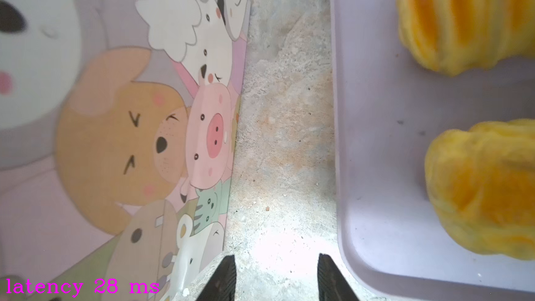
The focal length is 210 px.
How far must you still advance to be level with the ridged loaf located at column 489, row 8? 5.0 cm.
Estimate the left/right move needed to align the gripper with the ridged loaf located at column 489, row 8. Right by 10.0 cm.
